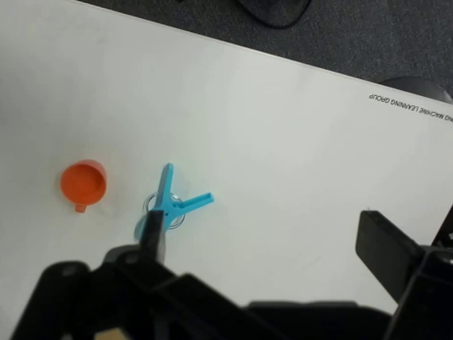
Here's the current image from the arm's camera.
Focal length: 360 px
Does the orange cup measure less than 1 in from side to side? Nope
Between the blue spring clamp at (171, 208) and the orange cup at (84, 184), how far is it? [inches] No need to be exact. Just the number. 5
